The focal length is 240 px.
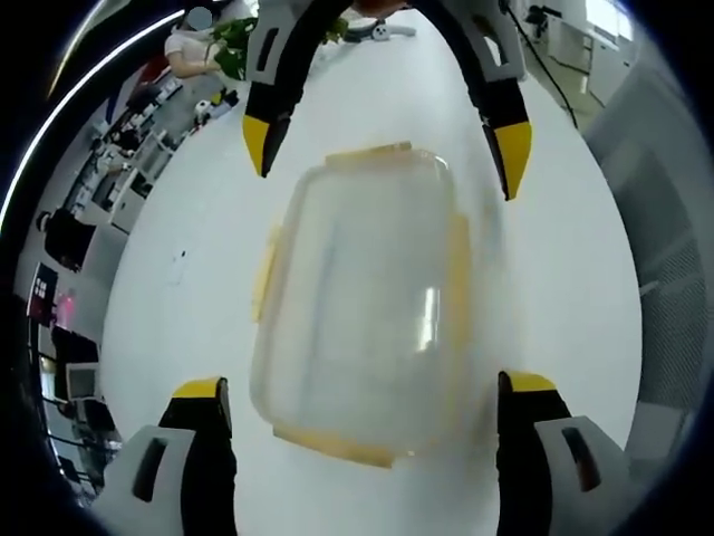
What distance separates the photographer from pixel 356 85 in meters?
0.34

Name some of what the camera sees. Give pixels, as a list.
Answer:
- end latch (368, 153)
- clear plastic food container (363, 302)
- wide white table (580, 223)

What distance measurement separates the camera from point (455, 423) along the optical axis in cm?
13.1

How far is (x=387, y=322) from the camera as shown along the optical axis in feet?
0.57

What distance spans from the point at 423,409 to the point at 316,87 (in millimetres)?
570

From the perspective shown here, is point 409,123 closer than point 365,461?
No

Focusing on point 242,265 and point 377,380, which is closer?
point 377,380

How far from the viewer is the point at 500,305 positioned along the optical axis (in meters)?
0.15

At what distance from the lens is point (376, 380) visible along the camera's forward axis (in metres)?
0.16

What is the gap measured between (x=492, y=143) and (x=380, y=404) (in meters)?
0.18

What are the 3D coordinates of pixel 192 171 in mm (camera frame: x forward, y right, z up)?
(446, -430, 246)

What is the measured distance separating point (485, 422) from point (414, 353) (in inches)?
3.05

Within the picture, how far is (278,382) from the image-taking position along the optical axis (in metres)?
0.18

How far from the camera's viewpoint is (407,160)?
230 mm

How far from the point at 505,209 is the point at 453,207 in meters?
0.05

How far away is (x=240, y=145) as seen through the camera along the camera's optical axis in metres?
0.39

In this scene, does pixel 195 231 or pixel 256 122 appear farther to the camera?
pixel 195 231

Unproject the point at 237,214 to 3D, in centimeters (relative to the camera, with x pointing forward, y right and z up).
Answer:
(28.7, -17.3, 7.4)
